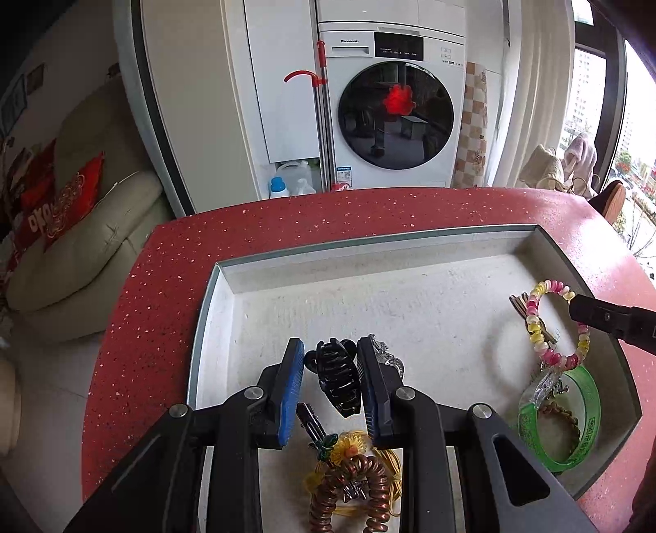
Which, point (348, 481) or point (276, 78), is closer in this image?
point (348, 481)

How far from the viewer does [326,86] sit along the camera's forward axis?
2.011 feet

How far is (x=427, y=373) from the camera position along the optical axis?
0.461 ft

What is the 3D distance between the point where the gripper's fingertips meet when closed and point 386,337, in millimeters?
48

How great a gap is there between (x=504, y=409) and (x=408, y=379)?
69 millimetres

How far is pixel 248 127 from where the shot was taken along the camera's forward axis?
676mm

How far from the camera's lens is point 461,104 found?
2.613ft

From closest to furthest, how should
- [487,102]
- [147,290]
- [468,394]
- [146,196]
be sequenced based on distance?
[468,394] < [147,290] < [146,196] < [487,102]

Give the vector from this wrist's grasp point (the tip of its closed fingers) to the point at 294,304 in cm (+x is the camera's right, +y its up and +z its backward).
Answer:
(-2.6, 1.7, -5.4)

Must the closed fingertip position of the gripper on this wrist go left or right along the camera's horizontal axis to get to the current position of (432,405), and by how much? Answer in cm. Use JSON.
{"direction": "right", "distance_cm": 3.2}

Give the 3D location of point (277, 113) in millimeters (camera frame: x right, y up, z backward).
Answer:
(-215, 680, -853)

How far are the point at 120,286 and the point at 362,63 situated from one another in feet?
3.730

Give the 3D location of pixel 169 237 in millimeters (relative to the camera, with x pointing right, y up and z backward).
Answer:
(-204, 55, -269)

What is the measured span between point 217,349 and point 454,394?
0.153 metres

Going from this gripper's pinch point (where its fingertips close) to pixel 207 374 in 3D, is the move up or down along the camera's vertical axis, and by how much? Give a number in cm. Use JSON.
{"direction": "down", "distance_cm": 2.1}

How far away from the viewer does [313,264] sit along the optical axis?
183mm

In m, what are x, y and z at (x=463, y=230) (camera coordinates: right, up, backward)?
(0.107, 0.040, -0.181)

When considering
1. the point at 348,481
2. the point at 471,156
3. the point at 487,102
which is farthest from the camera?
the point at 471,156

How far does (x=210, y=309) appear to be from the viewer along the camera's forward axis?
0.153 meters

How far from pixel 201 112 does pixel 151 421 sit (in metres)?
0.781

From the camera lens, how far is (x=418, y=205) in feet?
0.880

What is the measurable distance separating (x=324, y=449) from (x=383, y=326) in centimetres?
9.0

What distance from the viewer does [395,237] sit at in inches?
6.98

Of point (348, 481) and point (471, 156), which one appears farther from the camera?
point (471, 156)

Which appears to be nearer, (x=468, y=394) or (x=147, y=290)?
(x=468, y=394)

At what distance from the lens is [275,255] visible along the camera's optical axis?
0.176 metres
